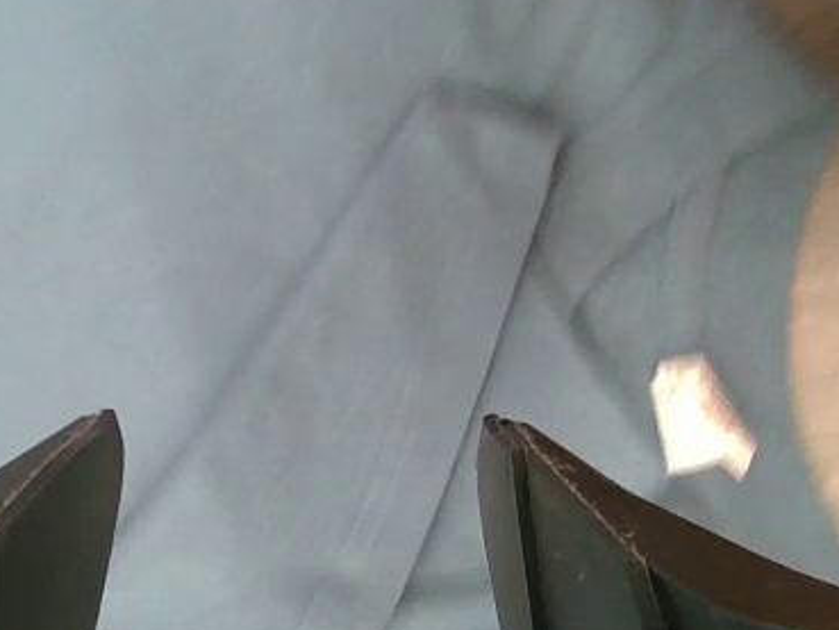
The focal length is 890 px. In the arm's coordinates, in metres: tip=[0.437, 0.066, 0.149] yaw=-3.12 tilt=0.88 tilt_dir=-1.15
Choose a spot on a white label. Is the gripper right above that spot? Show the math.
White label: pixel (705, 435)
Where the gripper would land: (493, 362)
Gap right in the picture ≈ 0.060 m
Gap up in the picture ≈ -0.017 m
Picture right, in the arm's axes = (cos(yaw), sin(yaw)) = (cos(-3.12), sin(-3.12)) = (-1.000, -0.022)
Picture up, in the arm's axes = (-sin(yaw), cos(yaw)) = (0.022, -1.000)
Move = gap right · picture right + gap up · picture up = 0.060 · (-1.000, -0.022) + (-0.017) · (0.022, -1.000) = (-0.060, 0.016) m
Target = tip + move = (0.437, 0.066) + (-0.060, 0.016) = (0.377, 0.082) m
Distance to move = √((-0.060)² + 0.016²) = 0.062 m
Lined up (within 0.02 m)? 0.062 ≥ 0.02, so no
